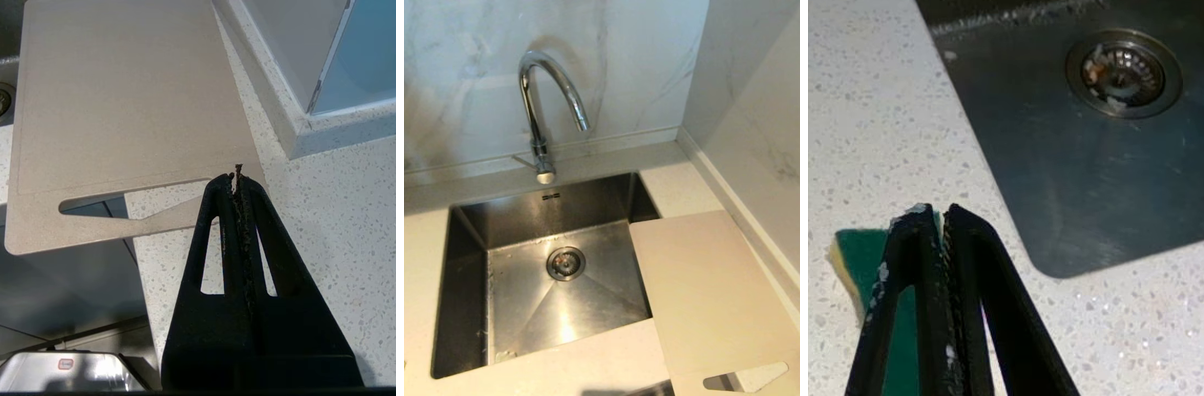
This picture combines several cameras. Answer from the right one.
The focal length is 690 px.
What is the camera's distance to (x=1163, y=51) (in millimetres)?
751

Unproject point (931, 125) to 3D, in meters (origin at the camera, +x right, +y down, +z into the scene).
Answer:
(-0.042, -0.039, 0.376)

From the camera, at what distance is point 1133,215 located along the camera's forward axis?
0.64m

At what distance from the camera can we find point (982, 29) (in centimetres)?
74.0

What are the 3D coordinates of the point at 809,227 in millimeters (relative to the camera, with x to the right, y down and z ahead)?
(-102, 15, 341)

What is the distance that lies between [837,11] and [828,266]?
0.16 meters

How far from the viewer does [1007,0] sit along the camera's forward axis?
2.462ft

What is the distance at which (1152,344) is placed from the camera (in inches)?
13.09

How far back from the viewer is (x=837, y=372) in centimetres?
30.2

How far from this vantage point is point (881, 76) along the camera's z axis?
1.273ft

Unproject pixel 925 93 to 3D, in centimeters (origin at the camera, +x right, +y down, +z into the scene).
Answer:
(-4.7, -5.8, 38.6)

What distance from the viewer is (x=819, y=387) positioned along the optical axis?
0.978 feet

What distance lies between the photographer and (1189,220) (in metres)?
0.65
